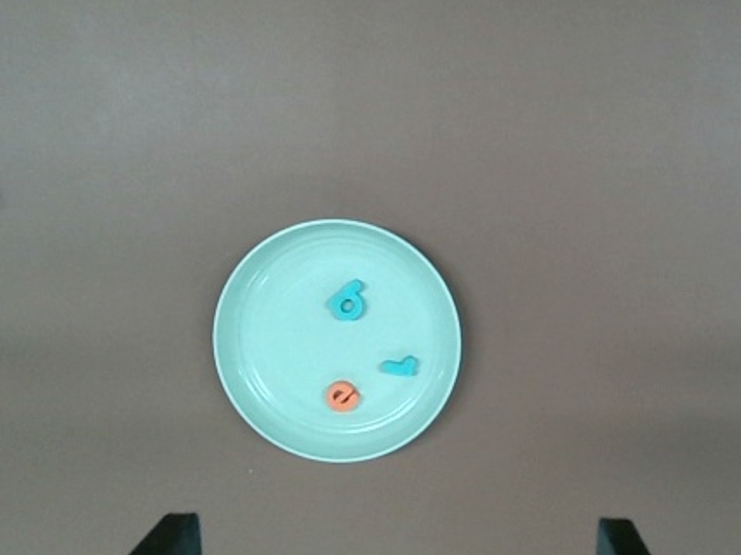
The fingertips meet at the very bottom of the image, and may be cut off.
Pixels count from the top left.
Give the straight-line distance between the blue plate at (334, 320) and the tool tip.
about 40.1 centimetres
